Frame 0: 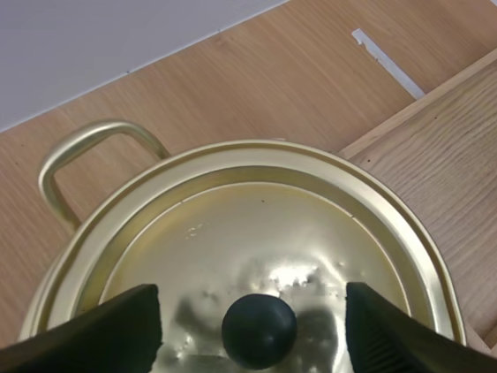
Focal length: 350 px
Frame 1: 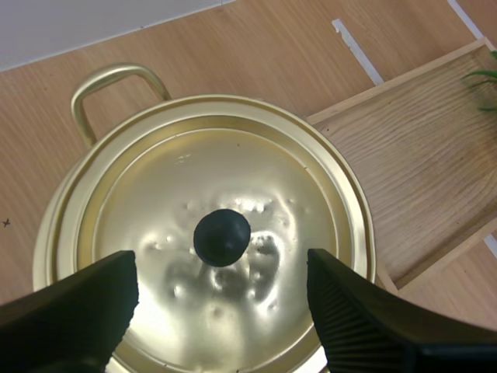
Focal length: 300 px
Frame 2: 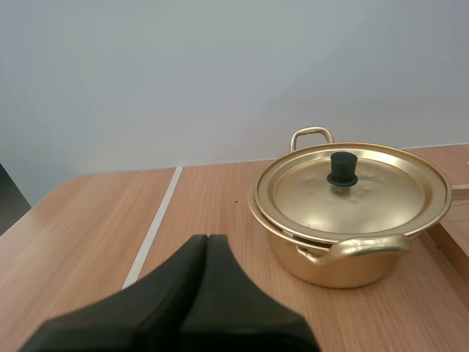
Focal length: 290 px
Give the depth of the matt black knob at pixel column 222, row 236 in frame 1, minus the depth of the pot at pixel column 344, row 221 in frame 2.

-9.0 cm

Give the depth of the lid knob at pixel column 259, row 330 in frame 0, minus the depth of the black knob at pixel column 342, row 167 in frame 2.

-14.1 cm

